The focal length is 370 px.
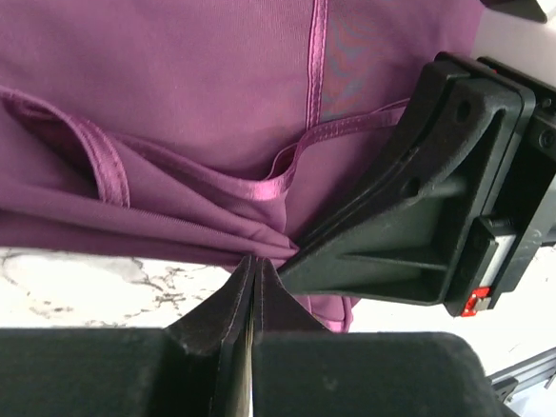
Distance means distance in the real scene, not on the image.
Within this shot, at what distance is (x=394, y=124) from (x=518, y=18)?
2.68 inches

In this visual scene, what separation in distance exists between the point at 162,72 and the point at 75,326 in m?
0.110

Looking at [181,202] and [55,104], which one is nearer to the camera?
[55,104]

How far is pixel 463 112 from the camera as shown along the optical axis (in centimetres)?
13.2

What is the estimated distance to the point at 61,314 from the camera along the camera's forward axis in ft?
0.487

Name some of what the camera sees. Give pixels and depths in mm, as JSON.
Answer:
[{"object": "napkin", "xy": [204, 129], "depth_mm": 148}]

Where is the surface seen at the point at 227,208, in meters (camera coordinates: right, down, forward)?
(-0.021, 0.000, 0.157)

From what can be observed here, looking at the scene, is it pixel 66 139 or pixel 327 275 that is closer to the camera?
pixel 66 139

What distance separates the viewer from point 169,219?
14.0 cm

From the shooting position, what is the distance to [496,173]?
0.437 ft

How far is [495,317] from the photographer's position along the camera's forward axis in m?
0.424

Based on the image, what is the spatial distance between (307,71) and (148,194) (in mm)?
85

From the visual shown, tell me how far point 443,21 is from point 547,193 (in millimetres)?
111

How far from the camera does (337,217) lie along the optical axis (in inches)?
6.72

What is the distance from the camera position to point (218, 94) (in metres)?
0.145

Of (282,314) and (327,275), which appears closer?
(282,314)

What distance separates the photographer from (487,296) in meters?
0.161

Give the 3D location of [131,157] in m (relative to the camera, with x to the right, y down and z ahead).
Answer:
(-0.051, -0.018, 0.128)
